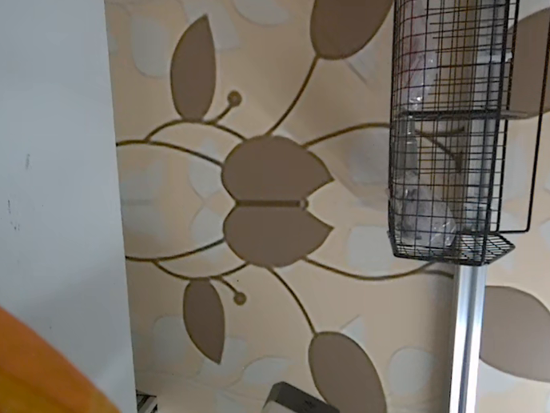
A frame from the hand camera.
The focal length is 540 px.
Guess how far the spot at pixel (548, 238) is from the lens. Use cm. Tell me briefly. Somewhere near 61.7 cm.
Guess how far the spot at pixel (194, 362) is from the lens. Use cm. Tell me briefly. Somewhere near 70.9 cm.
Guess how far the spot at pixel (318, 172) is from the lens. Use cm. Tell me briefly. Somewhere near 65.4 cm.
